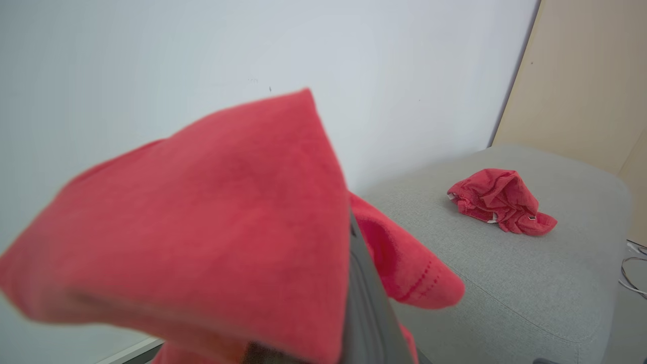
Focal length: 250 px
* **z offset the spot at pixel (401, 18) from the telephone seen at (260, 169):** not in the image
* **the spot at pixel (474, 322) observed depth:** 16 in
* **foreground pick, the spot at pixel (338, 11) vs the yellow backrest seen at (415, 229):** not in the image
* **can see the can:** nope
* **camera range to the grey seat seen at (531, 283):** 16 in
